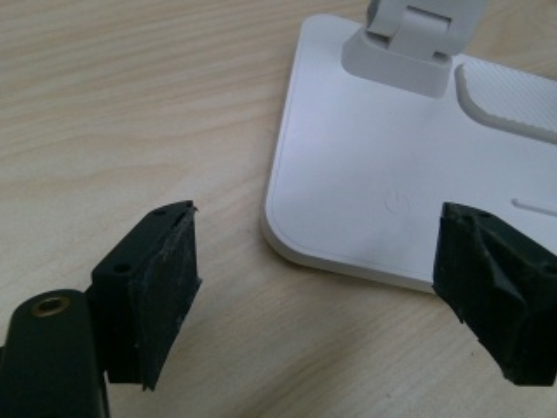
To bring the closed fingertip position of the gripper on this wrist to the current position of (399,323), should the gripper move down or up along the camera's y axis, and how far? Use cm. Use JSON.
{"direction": "down", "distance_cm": 3.0}

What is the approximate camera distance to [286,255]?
120mm

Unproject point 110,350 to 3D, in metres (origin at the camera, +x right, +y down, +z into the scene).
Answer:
(-0.028, 0.024, 0.063)

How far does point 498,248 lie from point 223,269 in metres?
0.076

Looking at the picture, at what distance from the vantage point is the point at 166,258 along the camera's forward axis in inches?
2.83

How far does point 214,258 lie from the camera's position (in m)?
0.119

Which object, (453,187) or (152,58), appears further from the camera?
(152,58)

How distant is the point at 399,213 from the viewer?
112 millimetres

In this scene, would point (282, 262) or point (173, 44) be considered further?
point (173, 44)

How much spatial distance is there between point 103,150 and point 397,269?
0.348 ft

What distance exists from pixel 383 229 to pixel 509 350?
1.89 inches

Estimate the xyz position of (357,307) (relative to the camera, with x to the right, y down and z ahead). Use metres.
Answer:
(0.025, 0.031, 0.120)

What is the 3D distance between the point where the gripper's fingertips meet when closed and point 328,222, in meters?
0.004

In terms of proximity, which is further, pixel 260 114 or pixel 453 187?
pixel 260 114

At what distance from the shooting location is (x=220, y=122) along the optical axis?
0.490ft

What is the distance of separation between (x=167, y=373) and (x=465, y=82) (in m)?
0.166

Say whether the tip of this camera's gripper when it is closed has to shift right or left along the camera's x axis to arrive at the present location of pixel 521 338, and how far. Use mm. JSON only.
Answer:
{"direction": "right", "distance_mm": 29}

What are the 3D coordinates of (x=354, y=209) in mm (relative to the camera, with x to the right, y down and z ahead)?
(22, 0, 109)

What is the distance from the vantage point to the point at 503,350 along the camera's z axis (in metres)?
0.067

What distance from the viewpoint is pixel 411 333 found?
119mm

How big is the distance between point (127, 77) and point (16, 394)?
0.436 feet

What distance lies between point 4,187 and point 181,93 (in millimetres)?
71

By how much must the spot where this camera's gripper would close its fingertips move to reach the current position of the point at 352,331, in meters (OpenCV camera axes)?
(0.011, 0.031, 0.003)

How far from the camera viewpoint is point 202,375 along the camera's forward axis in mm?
101

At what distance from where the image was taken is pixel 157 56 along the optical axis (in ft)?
0.531
